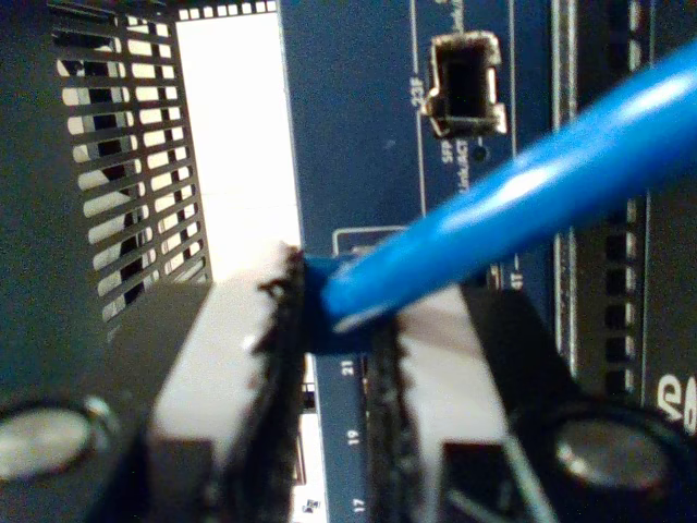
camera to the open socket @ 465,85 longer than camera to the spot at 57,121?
Nope.
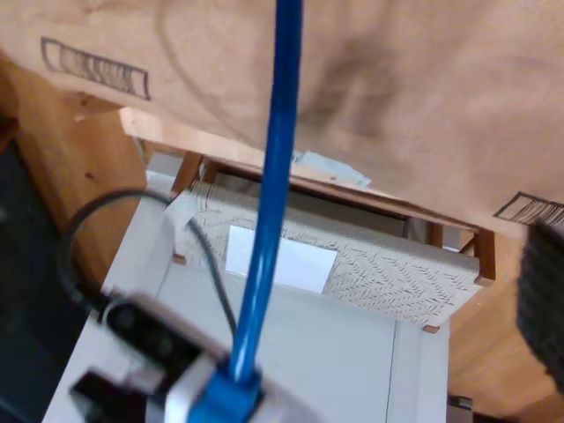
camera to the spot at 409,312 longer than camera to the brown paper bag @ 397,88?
Yep.
